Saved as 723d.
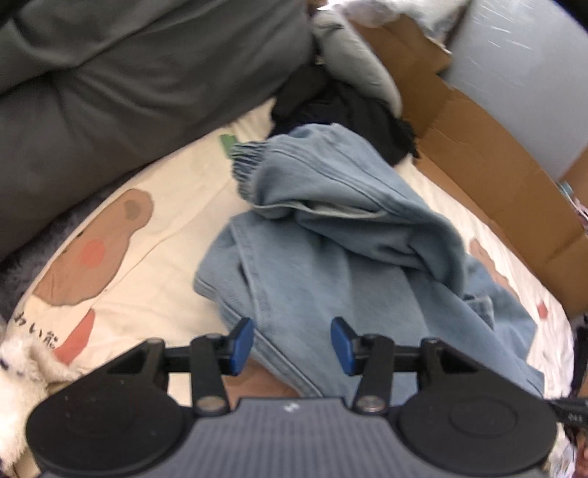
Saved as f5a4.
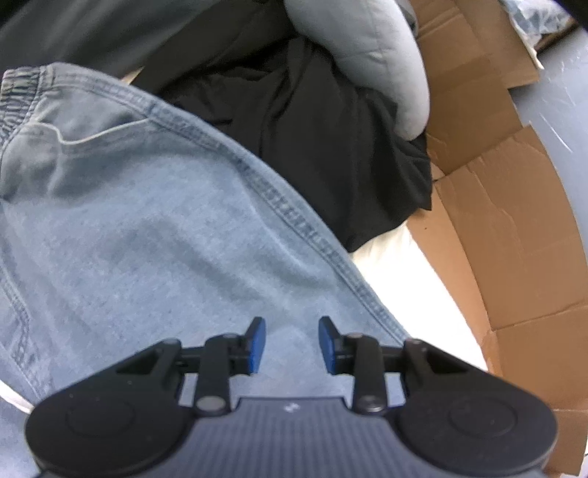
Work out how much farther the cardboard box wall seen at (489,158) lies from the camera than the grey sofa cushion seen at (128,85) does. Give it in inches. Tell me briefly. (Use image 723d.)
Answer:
by 11.7 inches
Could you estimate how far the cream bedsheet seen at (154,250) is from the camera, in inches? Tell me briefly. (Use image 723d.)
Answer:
11.6 inches.
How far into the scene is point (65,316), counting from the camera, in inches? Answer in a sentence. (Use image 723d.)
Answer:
It's roughly 8.7 inches from the lens.
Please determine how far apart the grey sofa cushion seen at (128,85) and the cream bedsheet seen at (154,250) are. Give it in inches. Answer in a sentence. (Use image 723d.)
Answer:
That's roughly 8.6 inches.
